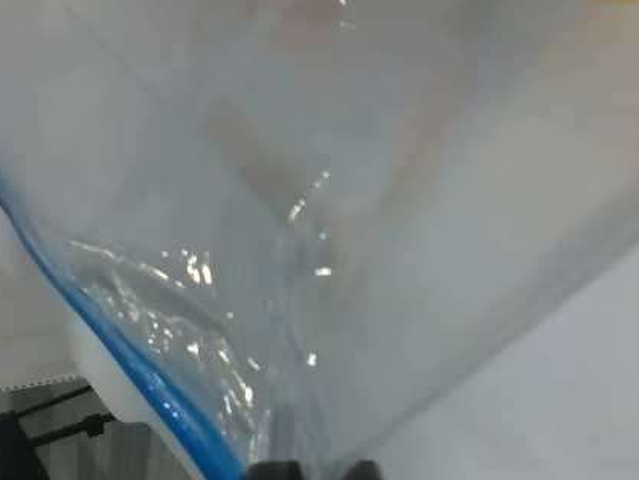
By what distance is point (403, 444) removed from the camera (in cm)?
32.8

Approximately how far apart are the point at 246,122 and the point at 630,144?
19.7cm

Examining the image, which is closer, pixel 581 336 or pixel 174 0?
pixel 581 336

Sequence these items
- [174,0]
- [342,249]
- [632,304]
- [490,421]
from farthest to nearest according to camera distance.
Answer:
[174,0] → [342,249] → [490,421] → [632,304]

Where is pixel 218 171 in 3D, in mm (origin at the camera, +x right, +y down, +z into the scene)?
(-46, -31, 419)

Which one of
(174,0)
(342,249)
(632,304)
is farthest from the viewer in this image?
(174,0)

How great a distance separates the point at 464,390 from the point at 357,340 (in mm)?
59

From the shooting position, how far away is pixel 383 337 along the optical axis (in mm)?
337

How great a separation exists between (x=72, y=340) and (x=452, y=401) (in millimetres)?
397

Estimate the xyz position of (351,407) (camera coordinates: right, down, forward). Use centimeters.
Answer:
(1.2, 6.4, 34.8)

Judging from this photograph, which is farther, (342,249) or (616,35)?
(342,249)

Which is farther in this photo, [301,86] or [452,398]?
[301,86]

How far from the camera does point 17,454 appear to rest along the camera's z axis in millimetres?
618

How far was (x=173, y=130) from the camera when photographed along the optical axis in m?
0.448

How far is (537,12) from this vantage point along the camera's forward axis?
0.884ft

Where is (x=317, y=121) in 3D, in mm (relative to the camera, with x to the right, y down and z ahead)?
(-1, -46, 363)

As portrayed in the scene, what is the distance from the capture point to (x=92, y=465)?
8.703ft

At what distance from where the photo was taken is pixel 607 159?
25.1 centimetres

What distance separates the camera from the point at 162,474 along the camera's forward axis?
223.5cm

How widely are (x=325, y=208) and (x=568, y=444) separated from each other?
0.452ft

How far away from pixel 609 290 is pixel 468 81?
8.4 cm

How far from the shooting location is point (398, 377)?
329 mm

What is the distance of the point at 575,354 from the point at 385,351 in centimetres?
9.0
